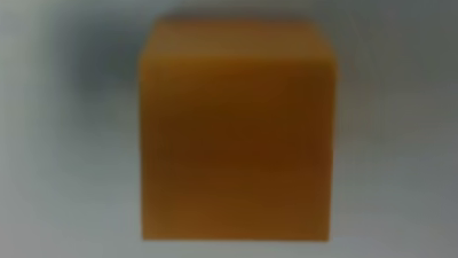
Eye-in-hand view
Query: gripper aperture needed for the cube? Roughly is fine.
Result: 4 centimetres
